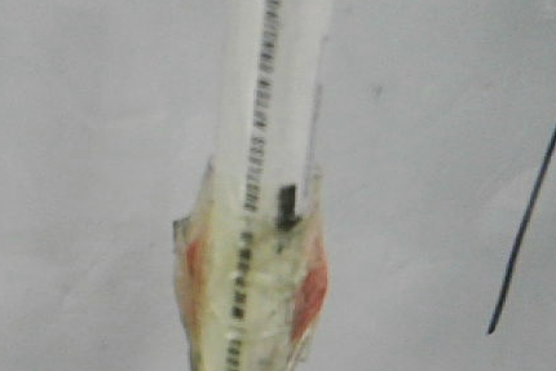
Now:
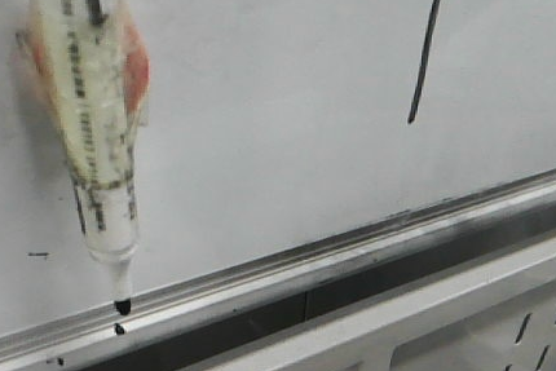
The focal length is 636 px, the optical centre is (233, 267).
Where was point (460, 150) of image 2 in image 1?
[540, 358]
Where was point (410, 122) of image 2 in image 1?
[490, 333]
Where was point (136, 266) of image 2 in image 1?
out of view
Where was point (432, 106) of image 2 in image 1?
[514, 318]
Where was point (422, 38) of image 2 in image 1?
[508, 259]
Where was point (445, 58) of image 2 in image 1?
[530, 277]
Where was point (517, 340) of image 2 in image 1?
out of view
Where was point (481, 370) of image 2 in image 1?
out of view
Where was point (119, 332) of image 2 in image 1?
out of view
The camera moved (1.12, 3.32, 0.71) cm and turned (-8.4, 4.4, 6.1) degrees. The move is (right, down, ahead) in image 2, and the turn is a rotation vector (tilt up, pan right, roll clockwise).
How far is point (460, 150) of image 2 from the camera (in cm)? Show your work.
In image 1: (540, 358)
Lens distortion: small
With the camera's turn undone = (540, 358) rotated by (8.4, -4.4, -6.1) degrees = (483, 234)
Disparity in y = 234 - 150 = 84 px
Pixels from centre = 234 - 267 = -33 px
Depth = (focal length · move down - pixels from centre · move ahead) / disparity = (636 · 3.32 - (-33) · 0.71) / 84 = (2111.52 - (-23.43)) / 84 = 2134.95 / 84 = 25.4 cm
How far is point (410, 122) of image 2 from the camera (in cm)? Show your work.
In image 1: (490, 333)
Lens distortion: small
With the camera's turn undone = (490, 333) rotated by (8.4, -4.4, -6.1) degrees = (435, 215)
Disparity in y = 215 - 122 = 93 px
Pixels from centre = 215 - 267 = -52 px
Depth = (focal length · move down - pixels from centre · move ahead) / disparity = (636 · 3.32 - (-52) · 0.71) / 93 = (2111.52 - (-36.92)) / 93 = 2148.44 / 93 = 23.1 cm
